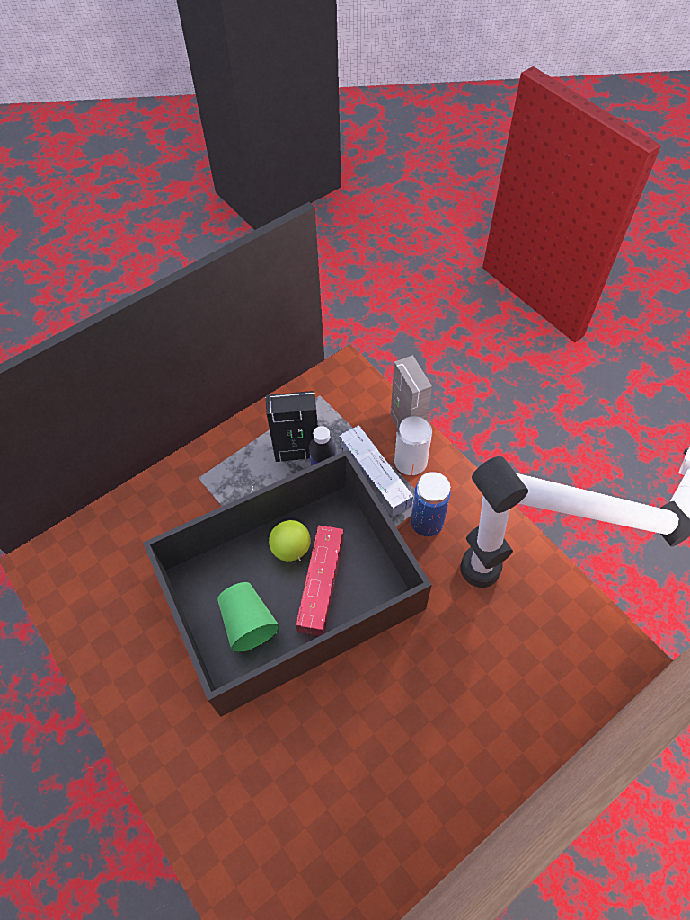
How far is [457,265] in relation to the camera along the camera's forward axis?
2621 millimetres

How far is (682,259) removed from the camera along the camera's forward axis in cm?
261.9

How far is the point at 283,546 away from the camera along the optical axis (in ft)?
4.237

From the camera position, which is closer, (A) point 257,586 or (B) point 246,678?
(B) point 246,678

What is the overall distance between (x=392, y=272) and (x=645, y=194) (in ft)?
3.534

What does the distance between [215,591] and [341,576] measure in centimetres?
23.4

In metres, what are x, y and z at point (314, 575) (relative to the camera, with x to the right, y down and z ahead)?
(-0.054, 0.206, 1.288)

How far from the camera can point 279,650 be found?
126.2 centimetres

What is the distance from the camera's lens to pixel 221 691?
1.112 m

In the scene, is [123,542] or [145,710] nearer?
[145,710]

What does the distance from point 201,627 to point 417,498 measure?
44.8cm

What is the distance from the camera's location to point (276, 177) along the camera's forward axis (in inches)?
102.30

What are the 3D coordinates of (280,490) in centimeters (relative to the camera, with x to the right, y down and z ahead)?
(-11.7, 5.7, 131.5)

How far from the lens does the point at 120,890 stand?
162.7 cm

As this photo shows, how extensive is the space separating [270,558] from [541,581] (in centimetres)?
50.2

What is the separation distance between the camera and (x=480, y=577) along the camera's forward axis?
1.293 meters

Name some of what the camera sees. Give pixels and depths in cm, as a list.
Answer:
- box (409, 391): 134.2 cm

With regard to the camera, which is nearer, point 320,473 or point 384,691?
point 384,691
